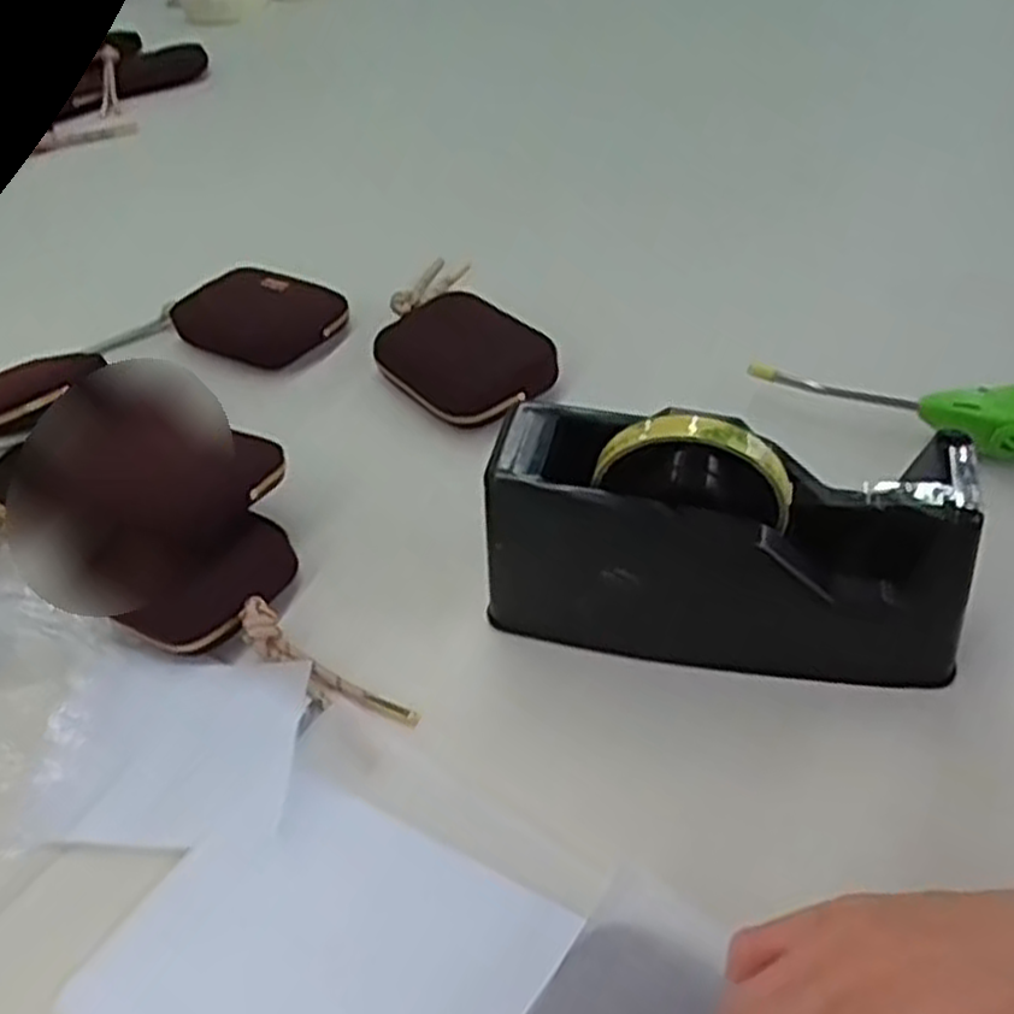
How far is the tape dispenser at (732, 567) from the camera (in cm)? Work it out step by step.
Endpoints: (483, 508), (978, 555)
Real span ≈ 21.7 cm
Span in the image = √((978 − 483)² + (555 − 508)²) = 497 px
Focal length ≈ 930 px
Depth = focal length × real span / span in the image = 930 × 21.7 / 497 = 40.6 cm
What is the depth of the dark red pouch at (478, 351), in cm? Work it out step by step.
Endpoints: (400, 316), (540, 396)
Real span ≈ 10.0 cm
Span in the image = √((540 − 400)² + (396 − 316)²) = 161 px
Depth = focal length × real span / span in the image = 930 × 10.0 / 161 = 57.8 cm
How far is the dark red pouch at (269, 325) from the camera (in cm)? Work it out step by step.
Endpoints: (183, 296), (330, 338)
Real span ≈ 10.4 cm
Span in the image = √((330 − 183)² + (338 − 296)²) = 153 px
Depth = focal length × real span / span in the image = 930 × 10.4 / 153 = 63.2 cm
